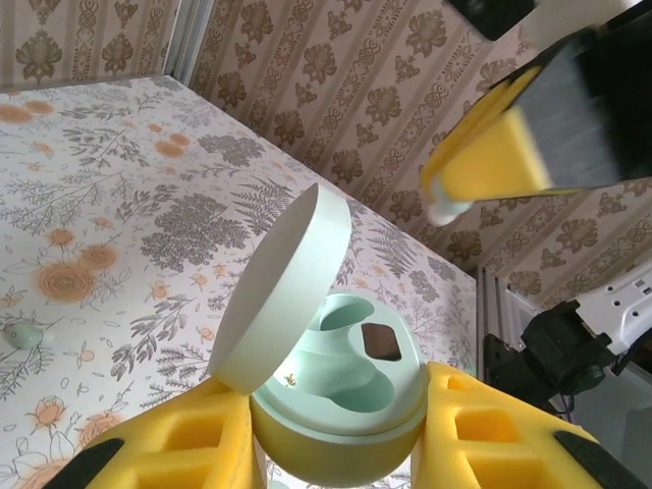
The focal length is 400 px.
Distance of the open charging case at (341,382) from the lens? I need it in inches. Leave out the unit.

3.2

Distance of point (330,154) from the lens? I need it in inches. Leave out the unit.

31.2

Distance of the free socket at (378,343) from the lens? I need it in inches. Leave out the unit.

3.6

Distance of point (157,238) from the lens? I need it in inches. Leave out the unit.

17.1

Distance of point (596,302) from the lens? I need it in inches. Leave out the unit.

16.9

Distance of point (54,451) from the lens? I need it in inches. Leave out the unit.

10.1

